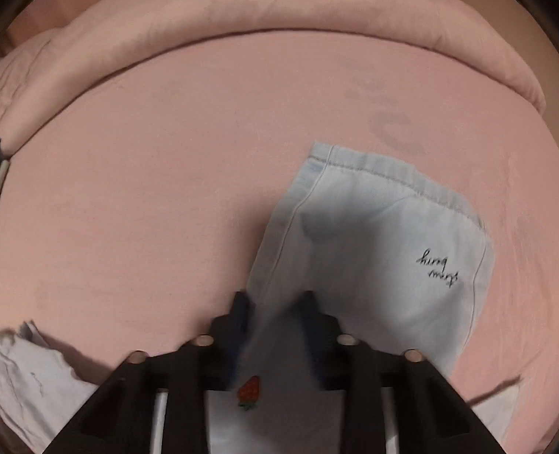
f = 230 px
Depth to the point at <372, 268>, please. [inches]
Maybe 4.1 inches.
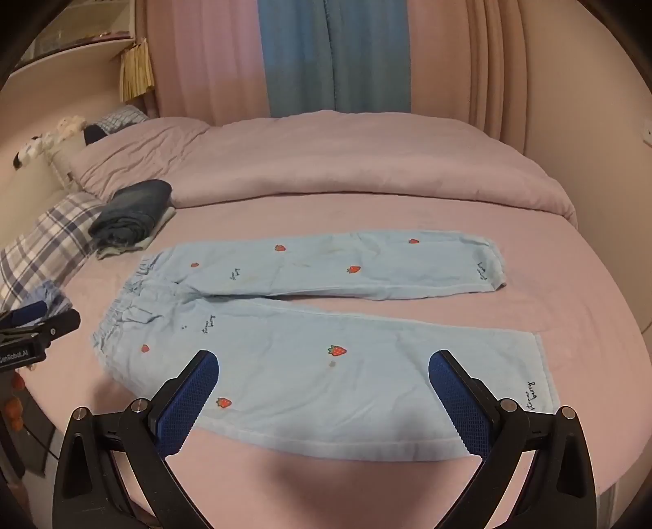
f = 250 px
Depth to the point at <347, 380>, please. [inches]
Maybe 9.3 inches.
